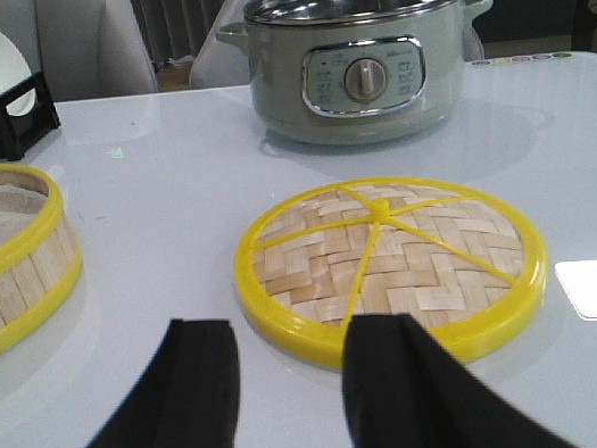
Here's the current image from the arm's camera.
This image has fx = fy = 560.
Q: is the spot at pixel column 457, row 93 closer than 40 centimeters to the camera
Yes or no?
A: No.
Q: Between the spot at pixel column 293, row 104 and the spot at pixel column 334, row 397, how far is it, in cm? Answer in a sentence.
A: The straight-line distance between the spot at pixel column 334, row 397 and the spot at pixel column 293, row 104 is 34.1 centimeters.
Q: Tell me if the spot at pixel column 264, row 140 is nearer to the camera than 30 centimeters. Yes or no?
A: No.
Q: At what distance from the camera does the spot at pixel column 315, row 104 appear, in cm? Answer in a sentence.
A: In this image, the depth of the spot at pixel column 315, row 104 is roughly 56.1 centimeters.
Q: Given 20 centimeters, is the spot at pixel column 563, row 189 nearer the camera than that? Yes or no?
A: No.
